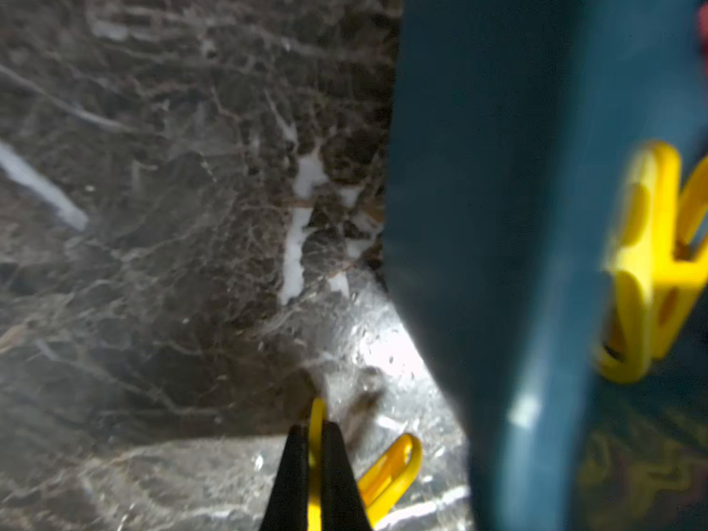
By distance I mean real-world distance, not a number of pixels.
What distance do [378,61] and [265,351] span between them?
0.078 metres

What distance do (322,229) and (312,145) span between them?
2.0 centimetres

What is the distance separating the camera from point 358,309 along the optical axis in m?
0.094

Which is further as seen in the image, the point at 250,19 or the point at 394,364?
the point at 394,364

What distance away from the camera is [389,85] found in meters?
0.080

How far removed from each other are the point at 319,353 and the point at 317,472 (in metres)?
0.030

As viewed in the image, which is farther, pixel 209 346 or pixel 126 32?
pixel 209 346

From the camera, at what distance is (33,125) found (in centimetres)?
6.2

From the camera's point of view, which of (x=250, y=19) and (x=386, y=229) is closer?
(x=250, y=19)

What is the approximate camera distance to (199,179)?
74 millimetres

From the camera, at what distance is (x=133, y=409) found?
8.6cm

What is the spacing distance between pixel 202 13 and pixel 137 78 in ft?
0.066

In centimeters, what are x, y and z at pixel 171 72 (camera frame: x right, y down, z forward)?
(-4.2, -4.1, 6.6)

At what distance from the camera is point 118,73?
0.209 ft

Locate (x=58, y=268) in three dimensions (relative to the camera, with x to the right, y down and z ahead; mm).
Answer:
(-76, 1, 71)

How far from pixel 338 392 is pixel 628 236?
0.086 meters

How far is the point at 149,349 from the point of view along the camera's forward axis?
82mm

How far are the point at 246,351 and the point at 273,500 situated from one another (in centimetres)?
3.6

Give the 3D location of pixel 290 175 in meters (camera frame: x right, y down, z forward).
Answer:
(-0.017, -0.022, 0.079)

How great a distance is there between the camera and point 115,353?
3.15 inches

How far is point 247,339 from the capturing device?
88mm
